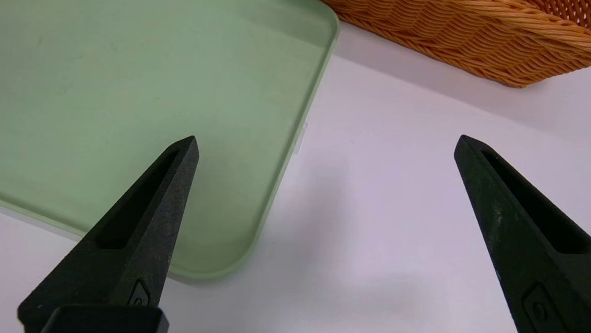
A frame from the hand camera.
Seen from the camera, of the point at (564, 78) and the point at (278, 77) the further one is the point at (564, 78).
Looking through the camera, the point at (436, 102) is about 0.30 metres away.
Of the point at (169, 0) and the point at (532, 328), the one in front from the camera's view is the point at (532, 328).
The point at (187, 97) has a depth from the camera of 0.26 metres.
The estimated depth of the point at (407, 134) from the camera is 0.28 metres.
